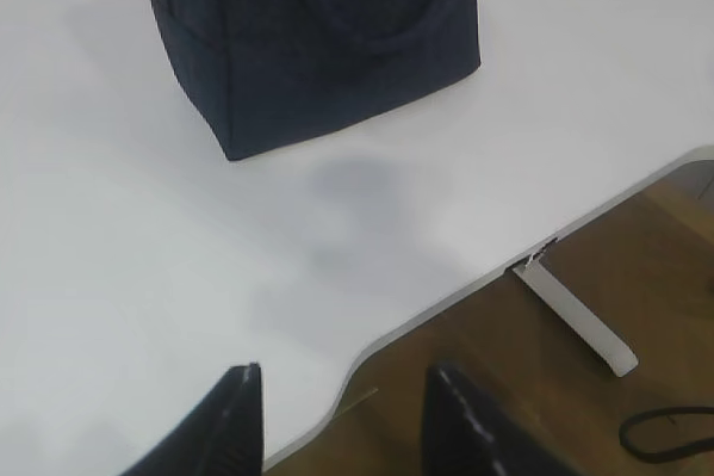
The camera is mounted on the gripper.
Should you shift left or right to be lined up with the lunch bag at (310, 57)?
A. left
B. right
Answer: A
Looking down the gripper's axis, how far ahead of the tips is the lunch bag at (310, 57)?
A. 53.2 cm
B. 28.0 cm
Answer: B
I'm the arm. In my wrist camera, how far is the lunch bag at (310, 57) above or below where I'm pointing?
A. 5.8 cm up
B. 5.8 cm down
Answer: A
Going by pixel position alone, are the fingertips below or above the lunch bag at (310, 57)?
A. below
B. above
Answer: A
